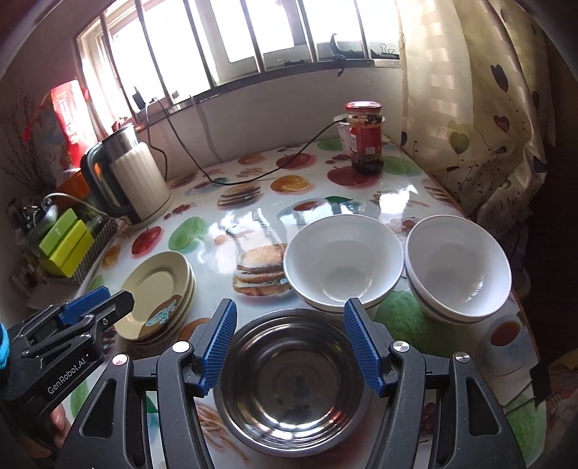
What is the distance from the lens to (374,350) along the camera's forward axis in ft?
0.240

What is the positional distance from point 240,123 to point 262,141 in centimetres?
8.3

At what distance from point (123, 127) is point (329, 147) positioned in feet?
1.673

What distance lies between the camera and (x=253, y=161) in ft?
1.841

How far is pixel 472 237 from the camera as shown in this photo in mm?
169

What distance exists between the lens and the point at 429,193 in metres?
0.318

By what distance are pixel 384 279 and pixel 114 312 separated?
0.227m

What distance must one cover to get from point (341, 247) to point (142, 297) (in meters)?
0.284

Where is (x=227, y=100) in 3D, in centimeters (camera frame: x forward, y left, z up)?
(49.1, 16.7, 39.1)

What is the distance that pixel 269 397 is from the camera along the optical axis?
0.554 feet

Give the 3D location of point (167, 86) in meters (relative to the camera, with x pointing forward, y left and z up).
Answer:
(0.446, 0.353, 0.461)

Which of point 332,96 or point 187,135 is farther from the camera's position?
point 187,135

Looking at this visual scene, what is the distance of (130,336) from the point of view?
0.207 metres

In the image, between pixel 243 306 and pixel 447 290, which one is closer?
pixel 447 290

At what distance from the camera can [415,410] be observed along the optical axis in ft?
0.138

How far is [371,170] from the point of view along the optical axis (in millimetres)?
389

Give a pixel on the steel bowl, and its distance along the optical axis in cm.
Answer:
[293, 382], 17.5 cm

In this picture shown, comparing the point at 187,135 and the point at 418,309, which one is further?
the point at 187,135
